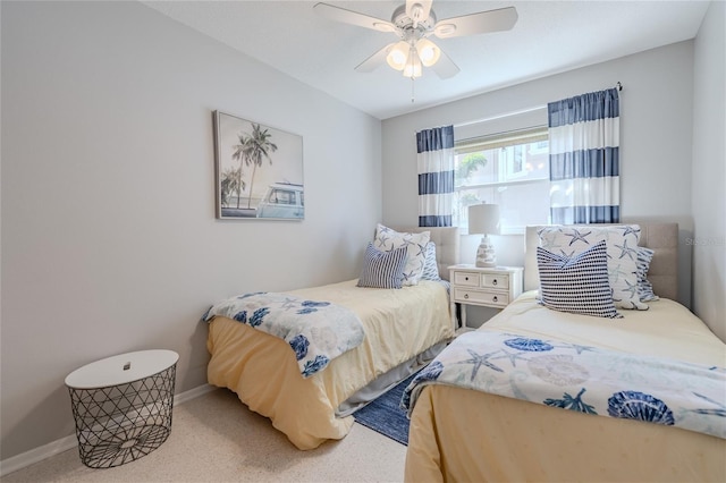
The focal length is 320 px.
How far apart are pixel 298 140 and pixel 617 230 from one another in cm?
250

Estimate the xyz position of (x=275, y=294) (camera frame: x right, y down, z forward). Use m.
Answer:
(-0.64, 0.38, 2.31)

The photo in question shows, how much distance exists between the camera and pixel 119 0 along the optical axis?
1.83 meters

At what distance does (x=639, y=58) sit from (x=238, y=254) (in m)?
3.39

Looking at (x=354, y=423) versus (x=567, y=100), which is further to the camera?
(x=567, y=100)

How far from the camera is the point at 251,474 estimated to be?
146 centimetres

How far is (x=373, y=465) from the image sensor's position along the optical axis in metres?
1.50

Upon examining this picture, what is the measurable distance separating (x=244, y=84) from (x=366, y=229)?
6.21 feet

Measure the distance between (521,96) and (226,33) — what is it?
98.6 inches

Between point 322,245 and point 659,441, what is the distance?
2.62 m

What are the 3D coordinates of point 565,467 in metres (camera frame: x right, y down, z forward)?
(0.57, 0.63, 0.89)

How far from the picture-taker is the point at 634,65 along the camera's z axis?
242 cm

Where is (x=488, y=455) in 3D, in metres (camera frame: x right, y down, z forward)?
(0.39, 0.67, 0.99)

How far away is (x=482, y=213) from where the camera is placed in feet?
9.07

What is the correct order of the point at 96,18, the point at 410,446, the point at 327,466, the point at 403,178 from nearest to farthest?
the point at 410,446 → the point at 327,466 → the point at 96,18 → the point at 403,178

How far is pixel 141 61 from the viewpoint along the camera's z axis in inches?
75.9

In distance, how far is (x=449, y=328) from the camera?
2.85 m

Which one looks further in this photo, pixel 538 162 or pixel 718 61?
pixel 538 162

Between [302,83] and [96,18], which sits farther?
[302,83]

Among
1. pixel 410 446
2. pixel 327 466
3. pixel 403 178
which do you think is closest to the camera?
pixel 410 446

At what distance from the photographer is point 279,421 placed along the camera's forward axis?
1686 mm

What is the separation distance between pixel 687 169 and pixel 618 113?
24.2 inches

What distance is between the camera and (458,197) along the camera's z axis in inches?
134
